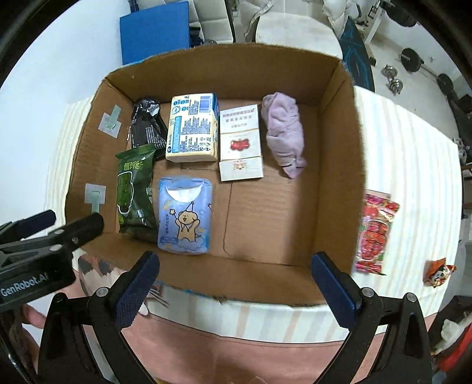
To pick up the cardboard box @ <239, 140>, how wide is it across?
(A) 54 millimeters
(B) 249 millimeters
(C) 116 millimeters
(A)
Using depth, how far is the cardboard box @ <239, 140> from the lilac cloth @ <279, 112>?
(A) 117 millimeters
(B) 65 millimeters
(B)
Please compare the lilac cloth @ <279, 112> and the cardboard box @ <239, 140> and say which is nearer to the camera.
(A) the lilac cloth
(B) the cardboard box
(A)
